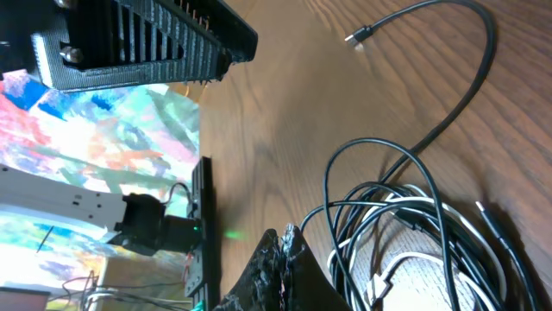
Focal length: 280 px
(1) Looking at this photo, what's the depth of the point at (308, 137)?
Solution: ~15.0 inches.
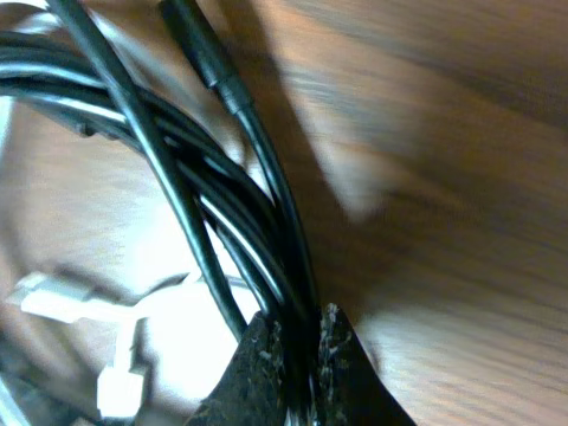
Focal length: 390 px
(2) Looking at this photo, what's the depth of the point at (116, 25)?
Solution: ~3.7 inches.
